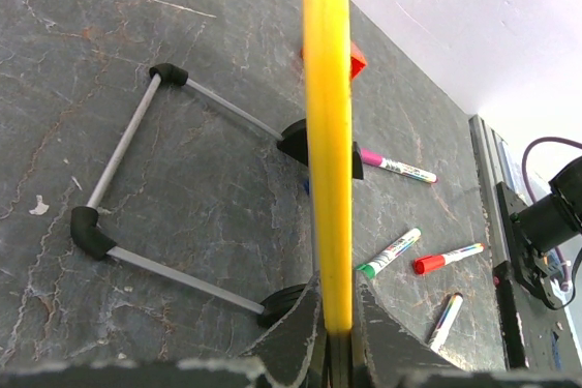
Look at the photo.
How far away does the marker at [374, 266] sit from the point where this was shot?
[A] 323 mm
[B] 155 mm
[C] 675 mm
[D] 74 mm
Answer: A
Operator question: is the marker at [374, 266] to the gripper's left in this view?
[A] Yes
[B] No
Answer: B
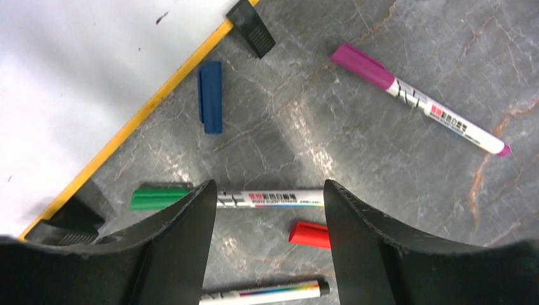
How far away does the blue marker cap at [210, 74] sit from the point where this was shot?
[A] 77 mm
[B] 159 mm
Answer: B
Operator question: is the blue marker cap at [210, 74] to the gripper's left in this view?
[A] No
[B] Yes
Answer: B
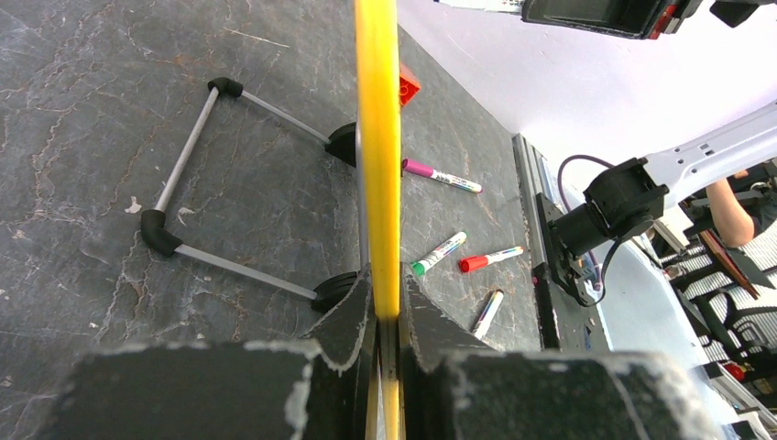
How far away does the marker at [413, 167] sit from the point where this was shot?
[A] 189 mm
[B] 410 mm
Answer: B
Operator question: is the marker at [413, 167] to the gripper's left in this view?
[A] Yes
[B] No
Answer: B
